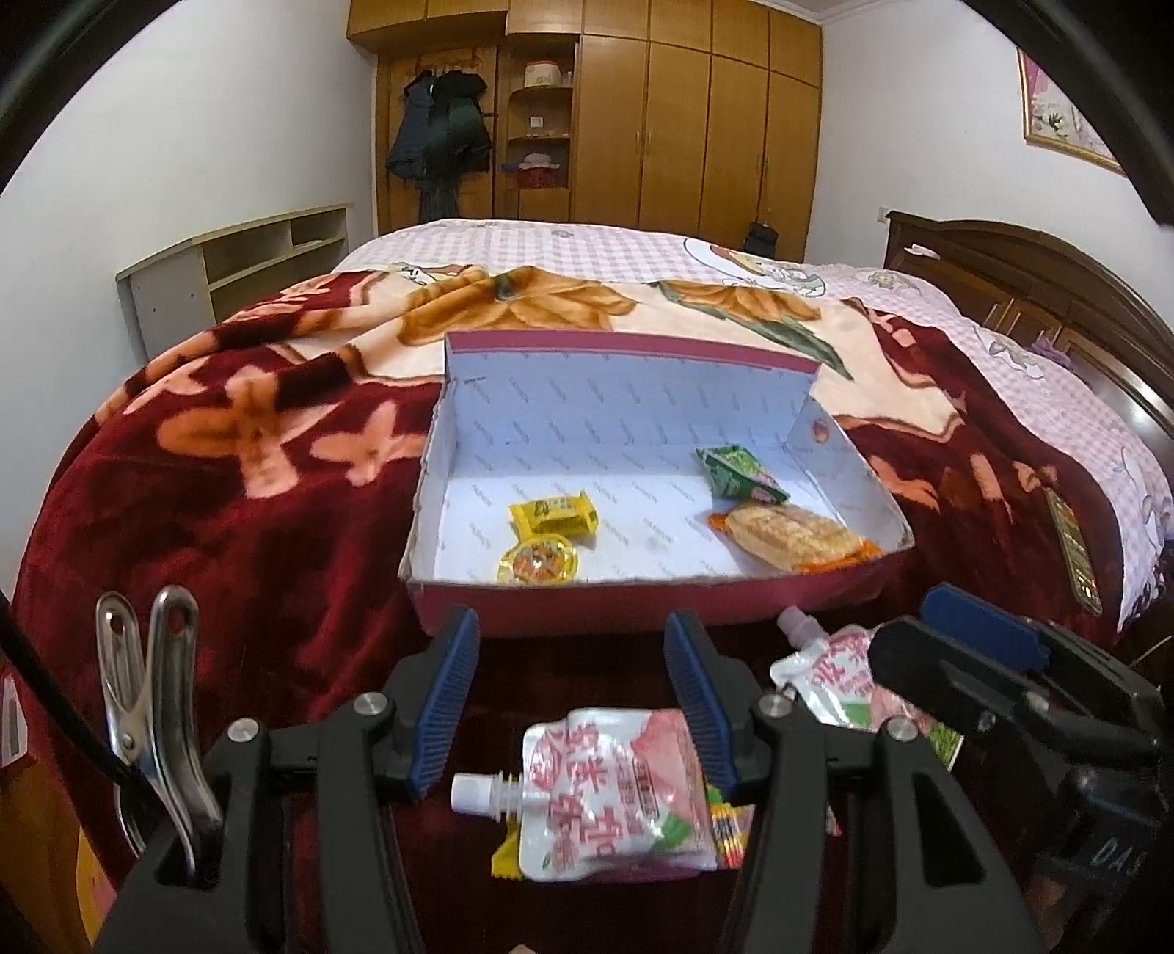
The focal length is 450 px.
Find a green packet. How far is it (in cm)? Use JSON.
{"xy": [737, 475], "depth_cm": 26.0}
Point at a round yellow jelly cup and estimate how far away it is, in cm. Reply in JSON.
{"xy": [538, 561], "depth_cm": 22.6}
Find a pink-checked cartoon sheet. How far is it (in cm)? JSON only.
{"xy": [587, 246], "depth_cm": 85.1}
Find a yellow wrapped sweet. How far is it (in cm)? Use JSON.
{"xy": [554, 513], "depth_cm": 25.2}
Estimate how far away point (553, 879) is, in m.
0.112
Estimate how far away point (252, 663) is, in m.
0.174
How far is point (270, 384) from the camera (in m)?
0.305
